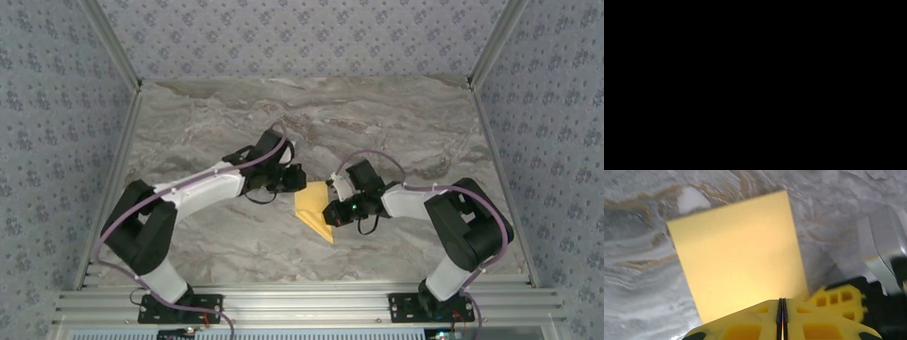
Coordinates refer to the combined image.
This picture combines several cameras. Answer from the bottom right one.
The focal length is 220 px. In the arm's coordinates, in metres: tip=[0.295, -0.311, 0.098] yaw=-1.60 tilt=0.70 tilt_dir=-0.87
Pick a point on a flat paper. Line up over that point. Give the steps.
Flat paper: at (738, 251)
Going straight down, the gripper lands at: (723, 275)
Error right in the picture ~ 0.012 m
Error up in the picture ~ 0.017 m
Picture right, in the arm's axes = (cos(yaw), sin(yaw)) = (cos(-1.60), sin(-1.60)) = (-0.029, -1.000)
Picture up, in the arm's axes = (-sin(yaw), cos(yaw)) = (1.000, -0.029)
Move = error right * picture right + error up * picture up = 0.012 * (-0.029, -1.000) + 0.017 * (1.000, -0.029) = (0.017, -0.012) m
Target = tip + move = (0.295, -0.311) + (0.017, -0.012) = (0.312, -0.323) m
Distance to move = sqrt(0.017**2 + (-0.012)**2) = 0.021 m
Lined up before moving (within 0.02 m)? 0.021 >= 0.02, so no
